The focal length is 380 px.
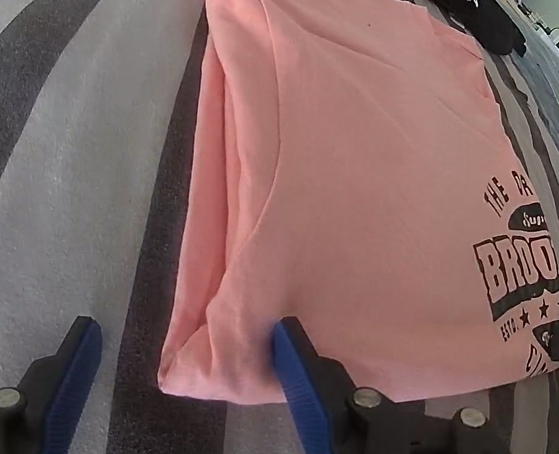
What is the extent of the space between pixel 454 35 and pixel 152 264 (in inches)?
15.40

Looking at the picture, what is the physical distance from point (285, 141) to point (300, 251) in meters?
0.046

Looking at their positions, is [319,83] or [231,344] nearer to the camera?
[231,344]

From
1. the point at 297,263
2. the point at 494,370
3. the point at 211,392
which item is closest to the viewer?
the point at 211,392

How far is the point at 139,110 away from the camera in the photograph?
152 millimetres

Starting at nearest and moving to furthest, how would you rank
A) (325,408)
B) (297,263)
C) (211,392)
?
(325,408)
(211,392)
(297,263)

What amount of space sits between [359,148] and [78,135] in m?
0.127

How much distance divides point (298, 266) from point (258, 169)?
39 mm

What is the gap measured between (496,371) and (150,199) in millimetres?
202

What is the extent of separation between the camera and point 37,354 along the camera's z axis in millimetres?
98

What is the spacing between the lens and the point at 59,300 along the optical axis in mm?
108

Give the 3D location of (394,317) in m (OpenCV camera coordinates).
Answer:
(0.051, 0.038, 0.153)

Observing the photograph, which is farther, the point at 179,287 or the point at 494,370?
the point at 494,370

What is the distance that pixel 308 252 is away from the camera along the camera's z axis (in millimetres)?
139

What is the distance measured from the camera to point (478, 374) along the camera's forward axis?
16.9cm

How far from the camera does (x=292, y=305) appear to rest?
130mm

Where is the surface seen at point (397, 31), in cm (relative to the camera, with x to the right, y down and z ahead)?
(10.8, -16.0, 27.7)

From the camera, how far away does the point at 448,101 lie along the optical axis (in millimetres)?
261

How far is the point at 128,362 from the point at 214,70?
5.45 inches

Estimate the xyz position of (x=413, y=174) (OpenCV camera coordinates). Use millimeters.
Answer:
(73, -27, 193)

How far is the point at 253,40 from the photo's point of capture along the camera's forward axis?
17.4 cm

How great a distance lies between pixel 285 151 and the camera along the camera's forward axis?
150 mm

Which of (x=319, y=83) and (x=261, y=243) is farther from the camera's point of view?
(x=319, y=83)
